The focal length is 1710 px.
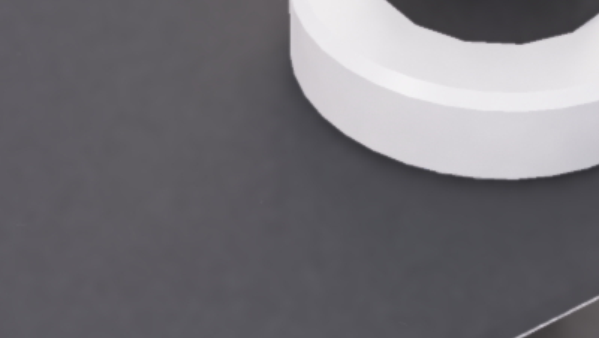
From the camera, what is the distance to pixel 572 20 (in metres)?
0.54

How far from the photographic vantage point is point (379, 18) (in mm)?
546

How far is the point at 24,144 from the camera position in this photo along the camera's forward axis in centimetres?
55.4

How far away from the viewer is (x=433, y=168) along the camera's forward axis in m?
0.54

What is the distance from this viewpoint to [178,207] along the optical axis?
0.53 m
